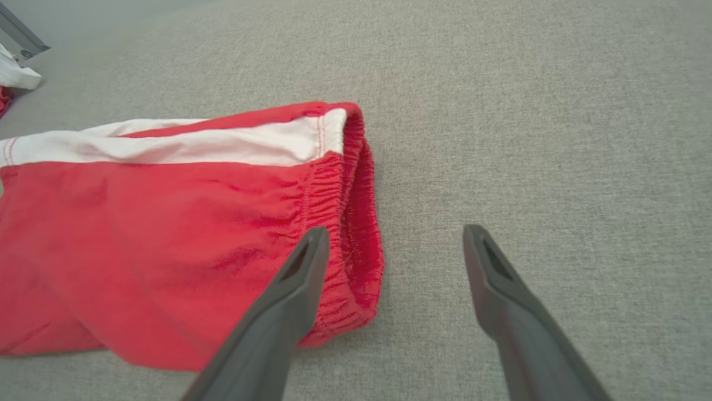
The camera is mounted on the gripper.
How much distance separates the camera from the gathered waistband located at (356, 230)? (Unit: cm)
16.8 cm.
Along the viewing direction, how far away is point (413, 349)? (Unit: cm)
15.3 cm.
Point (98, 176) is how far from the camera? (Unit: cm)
23.2 cm.
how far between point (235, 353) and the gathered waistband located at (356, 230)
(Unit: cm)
10.5 cm.
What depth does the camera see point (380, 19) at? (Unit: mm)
285 mm.
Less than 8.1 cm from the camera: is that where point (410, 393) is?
No.
